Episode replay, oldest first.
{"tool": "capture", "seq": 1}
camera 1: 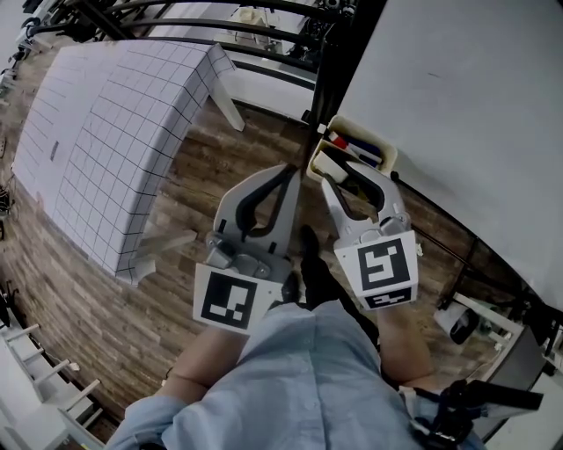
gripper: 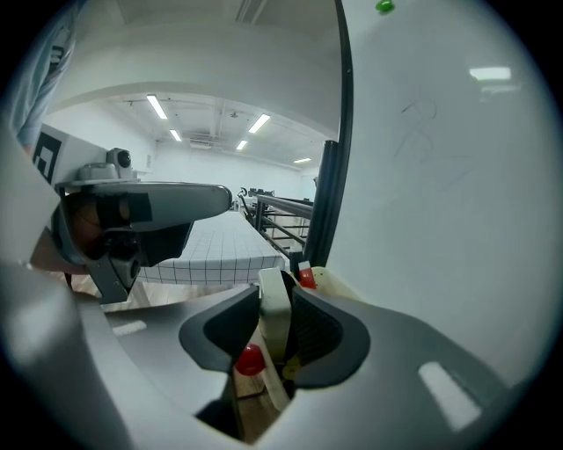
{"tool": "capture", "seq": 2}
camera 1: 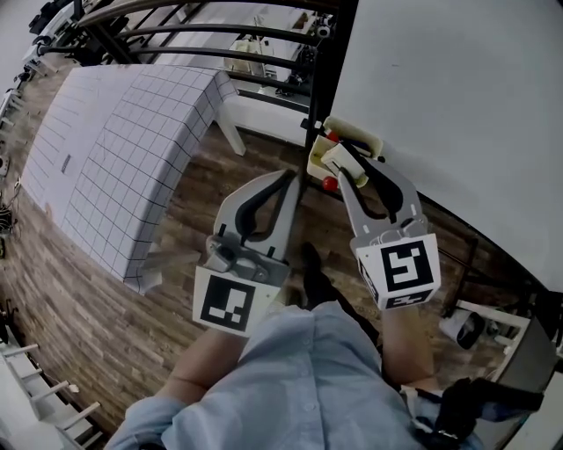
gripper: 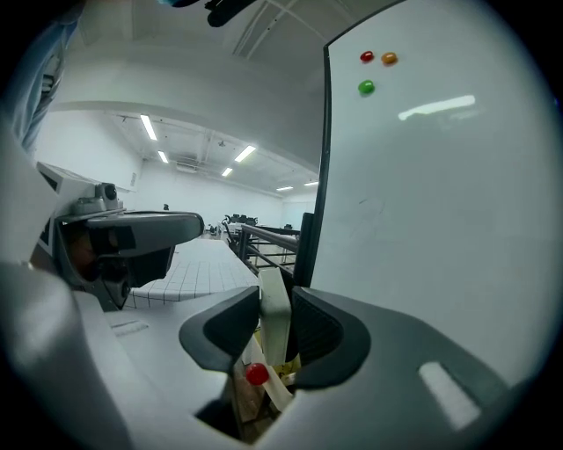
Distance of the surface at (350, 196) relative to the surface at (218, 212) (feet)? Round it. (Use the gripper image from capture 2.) 19 feet
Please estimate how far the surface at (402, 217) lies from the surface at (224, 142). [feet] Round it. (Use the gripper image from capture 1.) 20 feet
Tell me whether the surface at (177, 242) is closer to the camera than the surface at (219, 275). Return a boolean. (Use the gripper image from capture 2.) True
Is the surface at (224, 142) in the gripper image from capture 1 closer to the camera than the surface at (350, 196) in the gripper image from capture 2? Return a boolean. False
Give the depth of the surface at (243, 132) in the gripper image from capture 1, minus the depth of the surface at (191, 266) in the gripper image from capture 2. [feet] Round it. 11 feet
